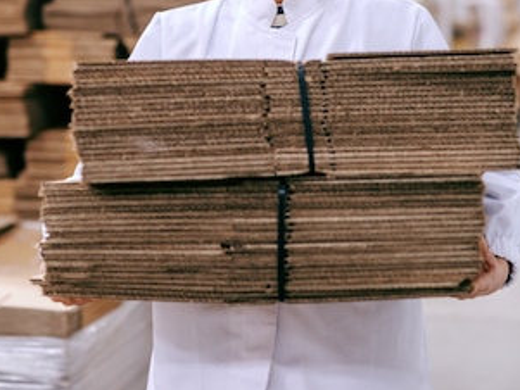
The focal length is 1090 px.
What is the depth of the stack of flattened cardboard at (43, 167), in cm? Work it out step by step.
Edge pixels: (60, 128), (31, 220)
Physical span ≈ 40.5 cm
Span in the image = √((60 - 31)² + (220 - 128)²) = 96 px
Depth = focal length · physical span / span in the image = 1090 · 40.5 / 96 = 459.8 cm
